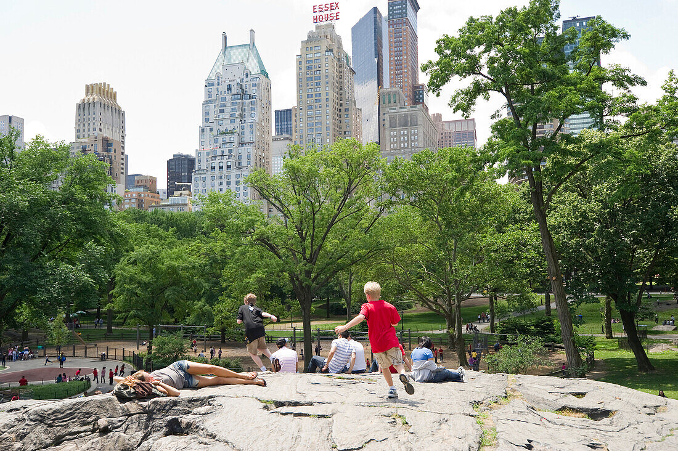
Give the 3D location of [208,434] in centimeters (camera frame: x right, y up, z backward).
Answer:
(-159, -254, -578)

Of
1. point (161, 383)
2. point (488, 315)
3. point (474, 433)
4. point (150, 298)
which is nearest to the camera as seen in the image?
point (474, 433)

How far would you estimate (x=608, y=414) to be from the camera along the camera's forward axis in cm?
745

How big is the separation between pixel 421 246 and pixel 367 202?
175 inches

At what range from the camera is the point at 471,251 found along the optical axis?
81.5 feet

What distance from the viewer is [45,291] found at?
19.6m

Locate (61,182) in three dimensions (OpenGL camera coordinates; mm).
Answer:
(-14840, 2327, -25438)

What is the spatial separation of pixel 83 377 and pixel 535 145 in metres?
29.4

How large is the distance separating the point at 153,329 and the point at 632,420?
135 feet

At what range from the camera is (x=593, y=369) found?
22.7 meters

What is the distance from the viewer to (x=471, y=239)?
2483 centimetres

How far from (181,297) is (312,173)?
21.0 metres

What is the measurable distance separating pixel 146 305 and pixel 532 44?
3585 centimetres

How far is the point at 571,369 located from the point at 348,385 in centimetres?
1268

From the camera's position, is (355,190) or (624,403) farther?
(355,190)

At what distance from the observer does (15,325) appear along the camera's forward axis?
24.2m

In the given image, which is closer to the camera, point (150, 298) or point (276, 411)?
point (276, 411)

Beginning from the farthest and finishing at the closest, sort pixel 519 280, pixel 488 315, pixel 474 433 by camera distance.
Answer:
pixel 488 315
pixel 519 280
pixel 474 433

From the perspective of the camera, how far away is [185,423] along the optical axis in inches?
242

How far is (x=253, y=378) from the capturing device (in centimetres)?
795

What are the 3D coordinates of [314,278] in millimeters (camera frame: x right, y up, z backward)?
(-1417, -3067, -27641)

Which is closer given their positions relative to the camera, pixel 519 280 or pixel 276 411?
pixel 276 411

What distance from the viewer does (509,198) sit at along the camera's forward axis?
2691 cm
